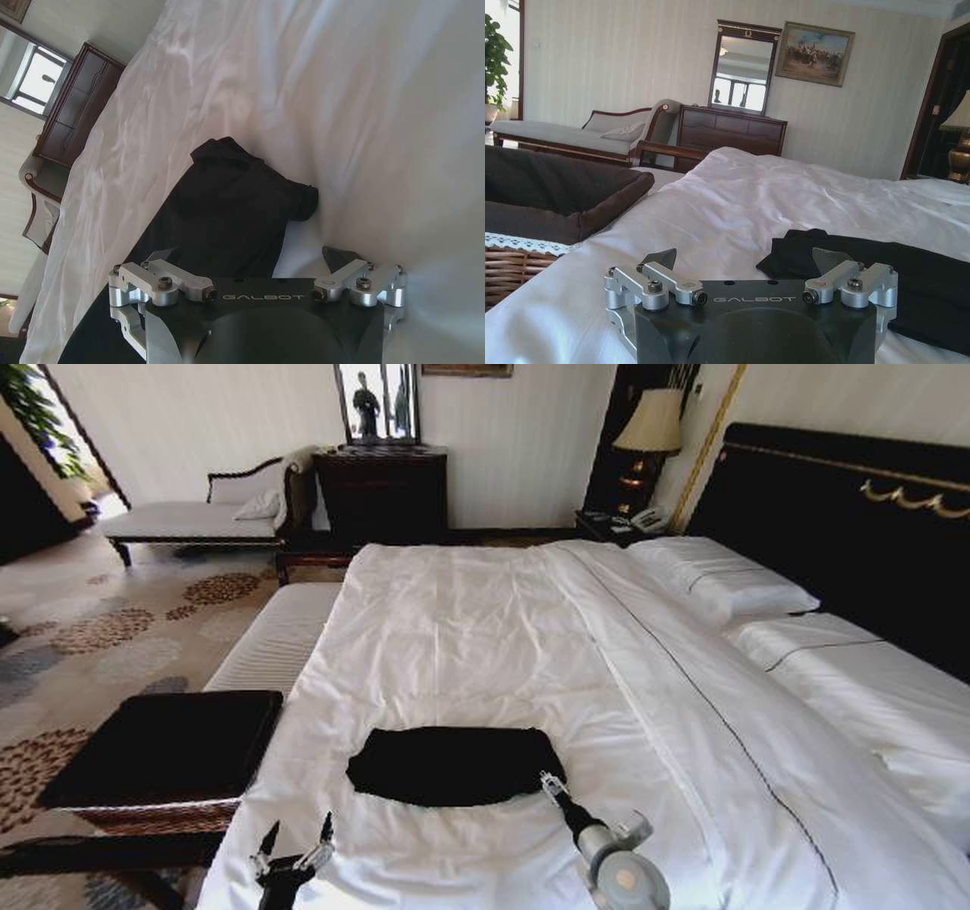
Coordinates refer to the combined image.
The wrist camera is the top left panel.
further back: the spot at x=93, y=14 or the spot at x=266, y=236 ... the spot at x=93, y=14
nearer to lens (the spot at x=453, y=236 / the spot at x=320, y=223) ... the spot at x=453, y=236
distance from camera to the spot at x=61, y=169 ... 300.8 cm
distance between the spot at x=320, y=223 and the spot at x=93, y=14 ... 341.8 cm
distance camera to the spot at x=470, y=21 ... 16.7 cm
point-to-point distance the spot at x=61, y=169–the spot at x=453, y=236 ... 345.6 cm
